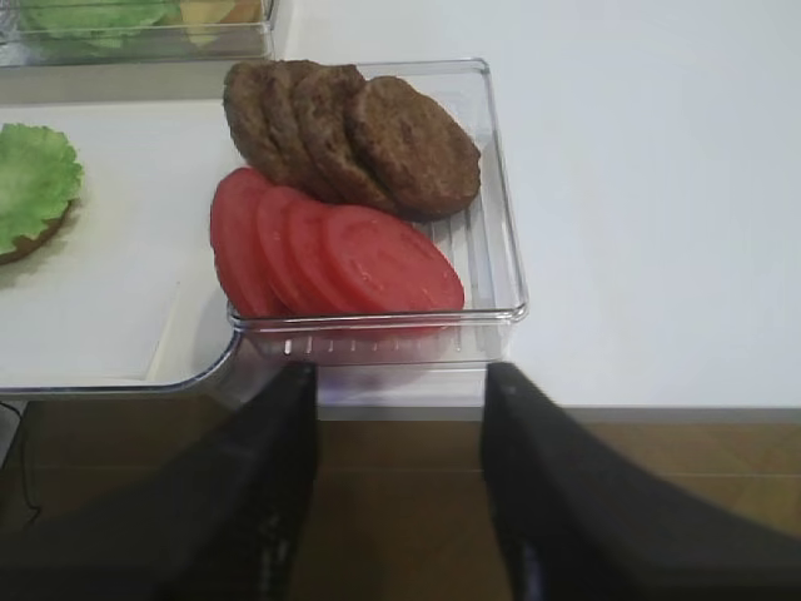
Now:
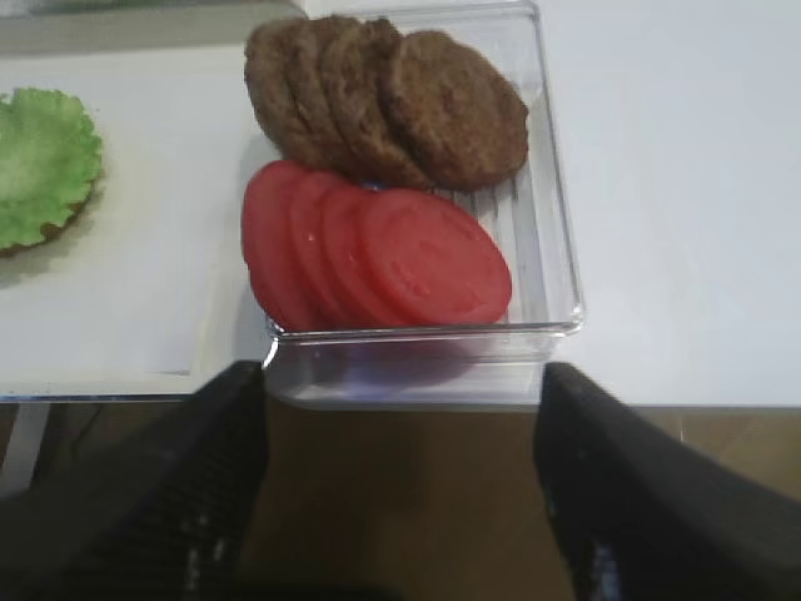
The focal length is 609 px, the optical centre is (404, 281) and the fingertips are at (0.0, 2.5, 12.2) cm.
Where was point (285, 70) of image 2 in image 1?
[261, 97]
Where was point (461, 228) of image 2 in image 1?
[418, 247]
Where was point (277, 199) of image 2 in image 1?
[245, 200]
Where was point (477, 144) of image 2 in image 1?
[433, 172]
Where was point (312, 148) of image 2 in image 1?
[281, 165]
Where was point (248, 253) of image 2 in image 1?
[215, 243]
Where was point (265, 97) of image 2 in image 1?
[241, 117]
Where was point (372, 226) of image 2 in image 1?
[334, 228]
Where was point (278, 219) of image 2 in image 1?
[246, 217]
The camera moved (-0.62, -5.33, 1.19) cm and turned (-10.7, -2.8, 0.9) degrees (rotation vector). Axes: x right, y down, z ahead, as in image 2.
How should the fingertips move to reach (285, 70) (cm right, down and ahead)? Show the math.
In image 1: (261, 97)
Lens distortion: small
Corrected for the turn = (261, 97) rotated by (10.7, 2.8, -0.9) degrees = (278, -31)
Parallax in y = -31 - 70 = -101 px
Pixels from centre = -31 - 281 = -312 px
Depth = (focal length · move down - pixels from centre · move ahead) / parallax = (609 · (-5.33) - (-312) · 1.19) / (-101) = (-3245.97 - (-371.28)) / (-101) = -2874.69 / (-101) = 28.5 cm
Right of the camera = (x - centre x) · depth / focal length = (285 - 404) · 28.5 / 609 = -5.6 cm
Down from the camera = (y - centre y) · depth / focal length = (70 - 281) · 28.5 / 609 = -9.9 cm
Offset = (right, down, depth) - fingertips = (-5.6, -9.9, 28.5) - (0.0, 2.5, 12.2) = (-5.6, -12.4, 16.3) cm
Between the fingers? no
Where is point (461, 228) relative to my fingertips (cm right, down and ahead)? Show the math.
In image 1: (418, 247)
Lens distortion: small
Corrected for the turn = (418, 247) rotated by (10.7, 2.8, -0.9) degrees = (447, 130)
Parallax in y = 130 - 228 = -98 px
Pixels from centre = 130 - 281 = -151 px
Depth = (focal length · move down - pixels from centre · move ahead) / parallax = (609 · (-5.33) - (-151) · 1.19) / (-98) = (-3245.97 - (-179.69)) / (-98) = -3066.28 / (-98) = 31.3 cm
Right of the camera = (x - centre x) · depth / focal length = (461 - 404) · 31.3 / 609 = 2.9 cm
Down from the camera = (y - centre y) · depth / focal length = (228 - 281) · 31.3 / 609 = -2.7 cm
Offset = (right, down, depth) - fingertips = (2.9, -2.7, 31.3) - (0.0, 2.5, 12.2) = (2.9, -5.2, 19.1) cm
Between the fingers? no
